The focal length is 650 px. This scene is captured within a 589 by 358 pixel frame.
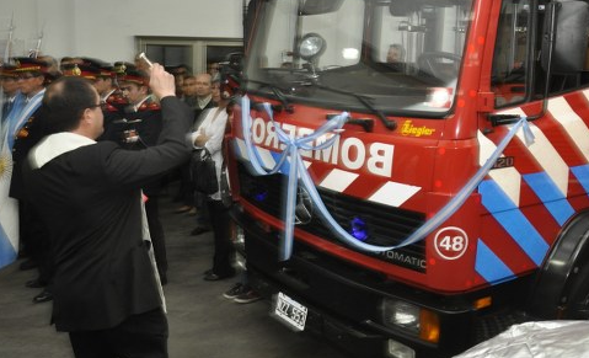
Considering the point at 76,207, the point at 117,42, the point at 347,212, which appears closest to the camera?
the point at 76,207

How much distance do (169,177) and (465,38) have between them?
6625mm

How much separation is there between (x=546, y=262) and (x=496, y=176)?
583 mm

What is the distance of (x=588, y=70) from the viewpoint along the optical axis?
3218 mm

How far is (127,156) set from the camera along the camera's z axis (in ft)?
8.63

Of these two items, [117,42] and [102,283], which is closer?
[102,283]

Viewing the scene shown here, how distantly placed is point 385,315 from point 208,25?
8.35 metres

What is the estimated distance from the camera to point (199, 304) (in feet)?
17.0

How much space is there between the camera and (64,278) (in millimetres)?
2714

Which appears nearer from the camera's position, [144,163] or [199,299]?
[144,163]

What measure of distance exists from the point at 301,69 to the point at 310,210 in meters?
0.84

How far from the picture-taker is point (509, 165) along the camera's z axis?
9.53ft

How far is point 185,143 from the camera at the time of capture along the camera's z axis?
9.17 feet

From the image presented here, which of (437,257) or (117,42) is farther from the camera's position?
(117,42)

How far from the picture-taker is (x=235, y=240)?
14.2 ft

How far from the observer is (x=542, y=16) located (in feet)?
9.26

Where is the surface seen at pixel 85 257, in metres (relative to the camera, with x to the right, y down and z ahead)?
(-0.83, 0.31, 2.68)

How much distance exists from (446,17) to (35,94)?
4085mm

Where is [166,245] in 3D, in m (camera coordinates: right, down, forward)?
(-1.31, 0.69, 6.86)

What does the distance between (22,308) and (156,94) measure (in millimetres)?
3042

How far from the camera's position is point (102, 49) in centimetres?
1070

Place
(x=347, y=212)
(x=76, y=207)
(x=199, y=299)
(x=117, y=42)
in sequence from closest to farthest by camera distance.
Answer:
(x=76, y=207) → (x=347, y=212) → (x=199, y=299) → (x=117, y=42)

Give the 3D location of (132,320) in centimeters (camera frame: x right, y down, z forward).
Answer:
(-66, 58, 274)
